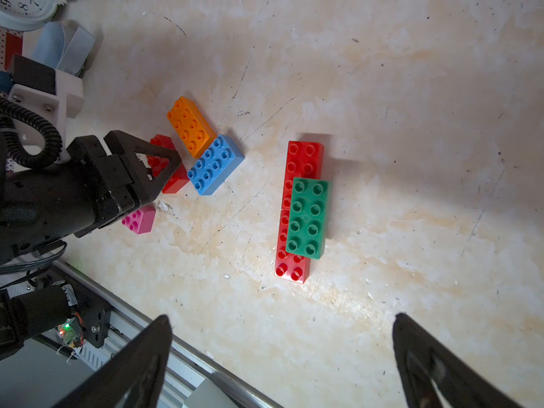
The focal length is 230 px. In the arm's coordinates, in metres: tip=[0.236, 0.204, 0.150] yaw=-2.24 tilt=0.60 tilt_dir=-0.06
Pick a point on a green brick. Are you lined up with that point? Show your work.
Green brick: pixel (306, 219)
Spot straight below the gripper: (332, 257)
Offset right in the picture ~ -0.017 m
Offset up in the picture ~ 0.038 m
Picture right, in the arm's axes = (cos(yaw), sin(yaw)) = (cos(-2.24), sin(-2.24)) = (-0.620, -0.784)
Picture up, in the arm's axes = (-sin(yaw), cos(yaw)) = (0.784, -0.620)
Move = offset right * picture right + offset up * picture up = -0.017 * (-0.620, -0.784) + 0.038 * (0.784, -0.620) = (0.040, -0.010) m
Goal = tip + move = (0.236, 0.204) + (0.040, -0.010) = (0.276, 0.194) m
Length of the move = sqrt(0.040**2 + (-0.010)**2) = 0.041 m
Lined up (within 0.02 m)? 0.041 >= 0.02, so no
